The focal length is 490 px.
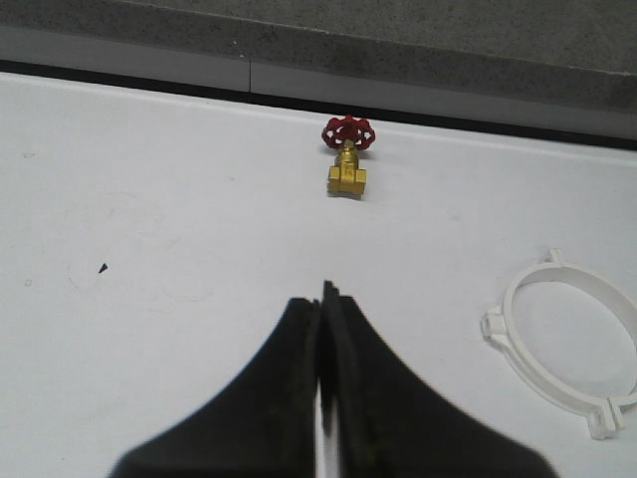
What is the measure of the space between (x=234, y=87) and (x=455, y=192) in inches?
10.17

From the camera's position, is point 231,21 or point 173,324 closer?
point 173,324

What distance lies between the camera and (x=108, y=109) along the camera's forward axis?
19.61 inches

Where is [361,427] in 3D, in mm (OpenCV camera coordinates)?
(6, 29, 68)

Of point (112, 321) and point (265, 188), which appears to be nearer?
point (112, 321)

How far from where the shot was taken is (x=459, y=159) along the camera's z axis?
51.6cm

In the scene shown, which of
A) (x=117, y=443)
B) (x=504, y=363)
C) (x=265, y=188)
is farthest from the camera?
(x=265, y=188)

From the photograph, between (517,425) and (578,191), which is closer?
(517,425)

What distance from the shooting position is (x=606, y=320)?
40.8 cm

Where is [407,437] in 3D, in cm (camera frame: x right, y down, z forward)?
(1.1, 2.9, 6.4)

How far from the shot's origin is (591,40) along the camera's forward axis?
52.1 cm

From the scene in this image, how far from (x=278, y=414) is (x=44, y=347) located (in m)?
0.327

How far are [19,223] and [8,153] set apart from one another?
87mm

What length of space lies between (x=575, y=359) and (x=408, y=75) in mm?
300

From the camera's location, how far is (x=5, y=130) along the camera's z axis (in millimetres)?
461

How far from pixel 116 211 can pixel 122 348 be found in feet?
0.416

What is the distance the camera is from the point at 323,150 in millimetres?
499

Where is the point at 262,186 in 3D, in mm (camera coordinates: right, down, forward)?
(-54, -28, 457)

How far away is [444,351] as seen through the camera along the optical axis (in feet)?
1.215

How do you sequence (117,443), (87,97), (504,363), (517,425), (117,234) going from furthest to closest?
(87,97) > (117,234) > (504,363) > (517,425) > (117,443)

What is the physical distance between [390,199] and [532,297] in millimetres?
150

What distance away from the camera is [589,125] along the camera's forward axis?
53.6 centimetres

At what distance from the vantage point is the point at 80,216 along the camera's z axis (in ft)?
1.341
